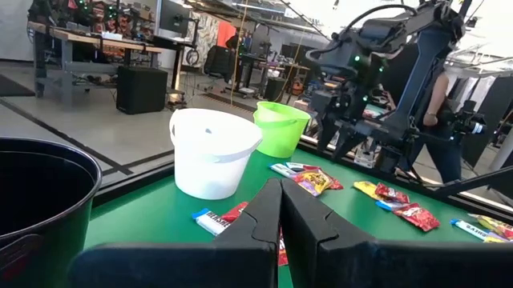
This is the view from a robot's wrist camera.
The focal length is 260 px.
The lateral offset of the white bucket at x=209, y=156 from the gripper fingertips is 8cm left.
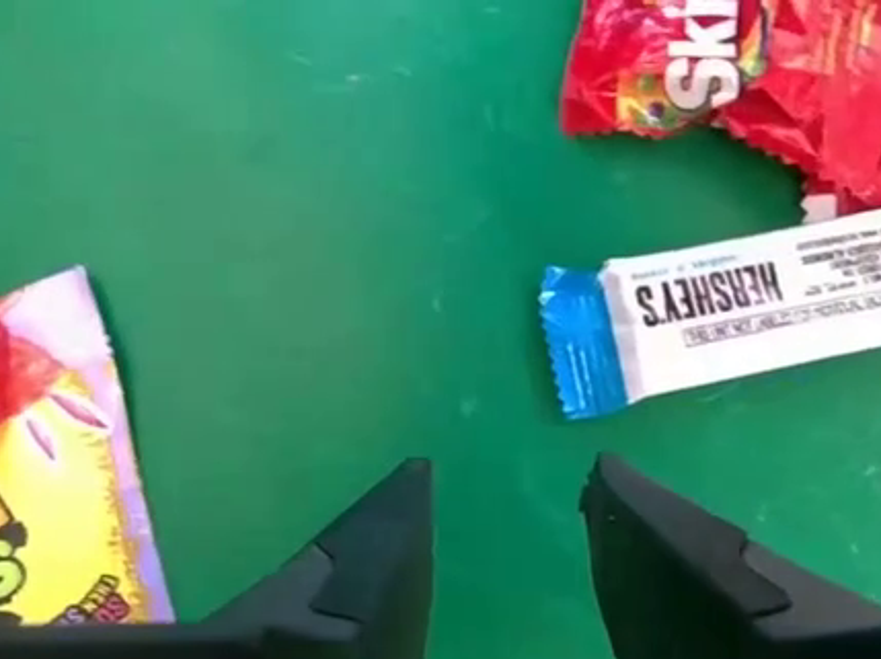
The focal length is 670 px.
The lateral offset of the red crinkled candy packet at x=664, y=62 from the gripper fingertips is 3cm right.
